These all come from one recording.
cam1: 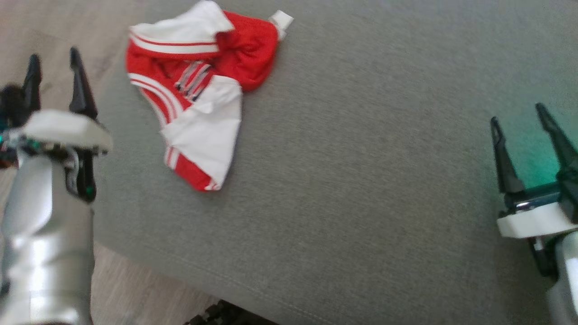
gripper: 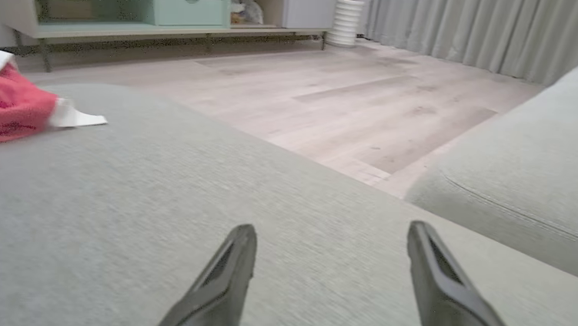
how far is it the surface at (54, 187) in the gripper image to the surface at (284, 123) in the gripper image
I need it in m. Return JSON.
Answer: {"value_m": 1.28}
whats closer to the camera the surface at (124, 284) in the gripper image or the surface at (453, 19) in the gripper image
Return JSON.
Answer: {"value": "surface at (124, 284) in the gripper image"}
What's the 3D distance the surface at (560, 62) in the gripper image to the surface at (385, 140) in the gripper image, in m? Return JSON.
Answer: {"value_m": 2.34}
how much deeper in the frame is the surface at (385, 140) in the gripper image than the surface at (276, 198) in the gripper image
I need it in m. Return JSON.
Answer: {"value_m": 1.18}
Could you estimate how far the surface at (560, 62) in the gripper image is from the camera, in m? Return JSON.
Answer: {"value_m": 2.83}
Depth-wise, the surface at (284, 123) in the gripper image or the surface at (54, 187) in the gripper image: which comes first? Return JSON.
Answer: {"value": "surface at (54, 187) in the gripper image"}
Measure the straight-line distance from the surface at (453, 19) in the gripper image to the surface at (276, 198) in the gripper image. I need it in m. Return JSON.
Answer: {"value_m": 3.61}
